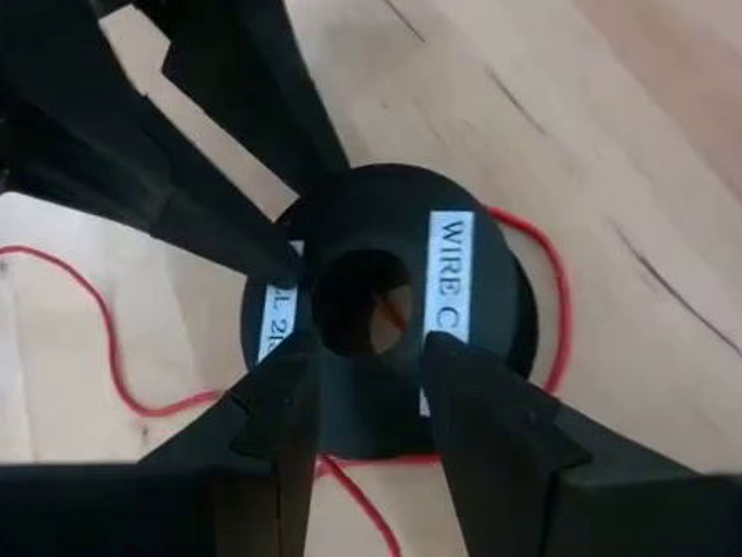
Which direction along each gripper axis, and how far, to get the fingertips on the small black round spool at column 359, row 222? left: 2 mm, then up: 18 mm, then forward: 30 mm
